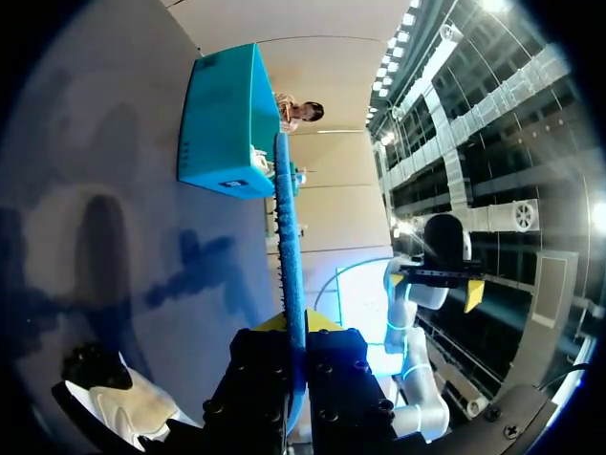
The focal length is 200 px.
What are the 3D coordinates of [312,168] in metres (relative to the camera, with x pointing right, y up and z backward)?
(0.116, 0.747, -2.497)

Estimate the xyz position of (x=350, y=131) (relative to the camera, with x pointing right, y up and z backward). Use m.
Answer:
(0.673, 1.365, -2.589)

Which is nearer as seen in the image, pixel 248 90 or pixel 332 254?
pixel 248 90

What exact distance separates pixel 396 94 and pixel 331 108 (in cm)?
432.9

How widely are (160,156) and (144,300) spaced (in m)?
0.215

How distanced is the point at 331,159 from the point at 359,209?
2.507ft

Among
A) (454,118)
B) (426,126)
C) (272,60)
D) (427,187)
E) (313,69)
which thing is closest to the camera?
(272,60)

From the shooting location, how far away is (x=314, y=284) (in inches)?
84.15

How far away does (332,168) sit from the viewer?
2.480m

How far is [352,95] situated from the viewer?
2.028m

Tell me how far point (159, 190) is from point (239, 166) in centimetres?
13.3

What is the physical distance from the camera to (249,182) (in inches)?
15.78

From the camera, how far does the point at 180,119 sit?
28.3 cm

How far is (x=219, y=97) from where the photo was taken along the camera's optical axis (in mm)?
283

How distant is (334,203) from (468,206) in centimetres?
346.6

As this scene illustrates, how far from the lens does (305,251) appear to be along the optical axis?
7.368 feet

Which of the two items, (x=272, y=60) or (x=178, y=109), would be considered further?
(x=272, y=60)

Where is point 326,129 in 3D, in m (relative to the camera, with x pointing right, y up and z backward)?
(0.332, 1.379, -2.598)

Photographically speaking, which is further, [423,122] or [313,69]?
[423,122]

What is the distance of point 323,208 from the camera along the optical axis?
7.737 feet

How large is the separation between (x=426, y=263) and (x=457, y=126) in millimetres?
4944

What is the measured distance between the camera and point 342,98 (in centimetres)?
208.4

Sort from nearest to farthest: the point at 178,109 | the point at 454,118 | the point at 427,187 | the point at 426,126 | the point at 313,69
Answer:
the point at 178,109 < the point at 313,69 < the point at 454,118 < the point at 426,126 < the point at 427,187
